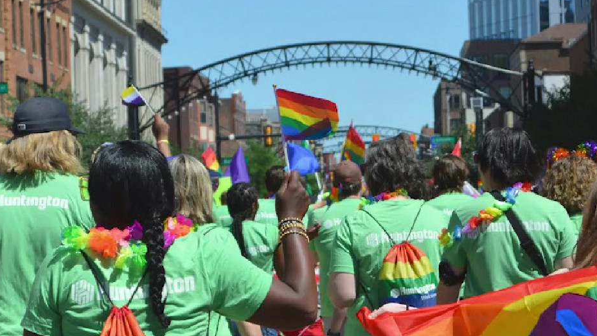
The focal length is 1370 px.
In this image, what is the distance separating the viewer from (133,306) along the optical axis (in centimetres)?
382

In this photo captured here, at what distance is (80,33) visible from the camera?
221ft

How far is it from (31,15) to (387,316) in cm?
5173

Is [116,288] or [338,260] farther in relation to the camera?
[338,260]

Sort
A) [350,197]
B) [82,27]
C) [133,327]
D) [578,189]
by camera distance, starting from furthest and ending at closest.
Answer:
[82,27] > [350,197] > [578,189] > [133,327]

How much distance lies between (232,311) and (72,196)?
1678 mm

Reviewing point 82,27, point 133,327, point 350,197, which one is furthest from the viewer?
point 82,27

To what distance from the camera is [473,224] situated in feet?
20.7

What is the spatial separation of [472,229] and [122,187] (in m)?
2.70

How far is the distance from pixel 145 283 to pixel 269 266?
16.1 ft

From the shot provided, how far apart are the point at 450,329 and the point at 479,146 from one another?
2.54 meters

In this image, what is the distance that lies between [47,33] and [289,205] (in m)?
54.5

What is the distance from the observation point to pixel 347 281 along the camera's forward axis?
6.72 metres

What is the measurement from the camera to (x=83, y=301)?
151 inches

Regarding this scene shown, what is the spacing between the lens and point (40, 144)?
5.49 meters

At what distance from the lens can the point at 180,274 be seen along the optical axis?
12.7ft

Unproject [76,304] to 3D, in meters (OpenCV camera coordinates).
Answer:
(-0.62, 0.38, 3.84)

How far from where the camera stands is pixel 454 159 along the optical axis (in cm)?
913

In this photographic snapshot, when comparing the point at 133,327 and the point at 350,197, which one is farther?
the point at 350,197

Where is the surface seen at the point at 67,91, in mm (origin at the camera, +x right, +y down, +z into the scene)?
(-7499, -2476, 44649)

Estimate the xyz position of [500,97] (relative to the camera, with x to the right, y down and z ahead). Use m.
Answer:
(7.87, -2.73, 53.25)

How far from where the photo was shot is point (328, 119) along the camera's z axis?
243 inches

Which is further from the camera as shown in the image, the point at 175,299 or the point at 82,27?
the point at 82,27
